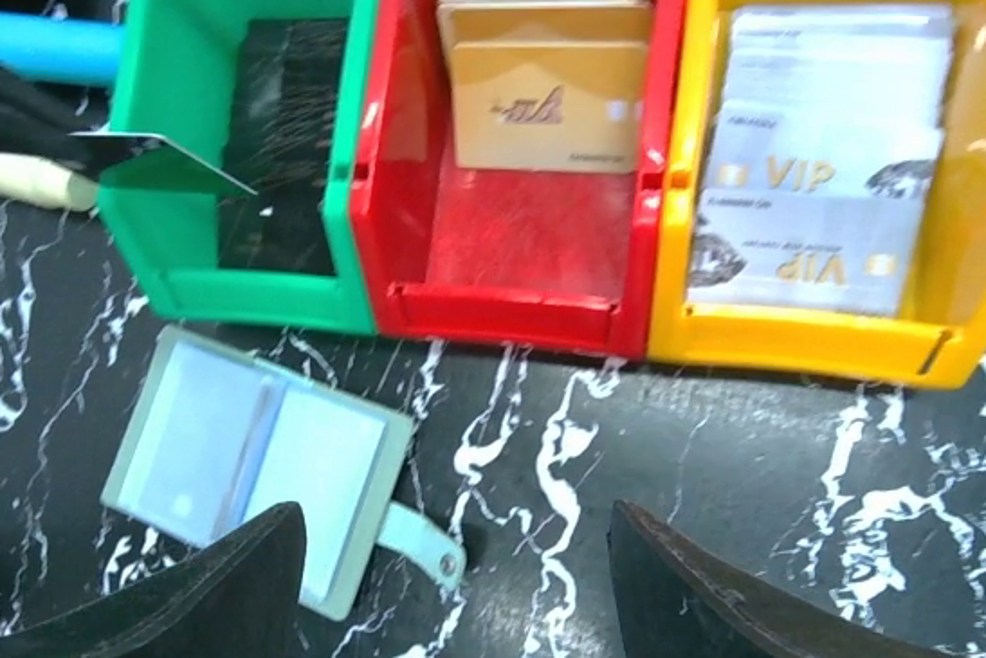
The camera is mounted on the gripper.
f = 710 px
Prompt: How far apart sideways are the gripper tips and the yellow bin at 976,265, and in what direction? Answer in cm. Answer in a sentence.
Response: Seen from the wrist camera, the yellow bin at 976,265 is offset from the fingertips by 18.9 centimetres to the right.

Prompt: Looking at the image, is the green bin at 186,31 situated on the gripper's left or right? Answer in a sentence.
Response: In this image, the green bin at 186,31 sits on the gripper's left.

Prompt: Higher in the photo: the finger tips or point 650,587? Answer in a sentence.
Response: The finger tips are higher in the photo.

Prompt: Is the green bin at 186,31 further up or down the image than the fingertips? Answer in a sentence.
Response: The green bin at 186,31 is further up in the image.

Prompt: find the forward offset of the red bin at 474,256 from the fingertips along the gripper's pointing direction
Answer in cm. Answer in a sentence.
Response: Looking down the gripper's axis, the fingertips are behind the red bin at 474,256 by 20.5 centimetres.

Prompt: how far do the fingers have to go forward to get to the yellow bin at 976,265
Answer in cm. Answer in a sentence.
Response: The approach-axis offset between the TCP and the yellow bin at 976,265 is 12.9 centimetres.

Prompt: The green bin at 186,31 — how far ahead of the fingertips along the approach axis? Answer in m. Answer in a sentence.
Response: Measured along the approach axis, the fingertips are short of the green bin at 186,31 by 0.283 metres.

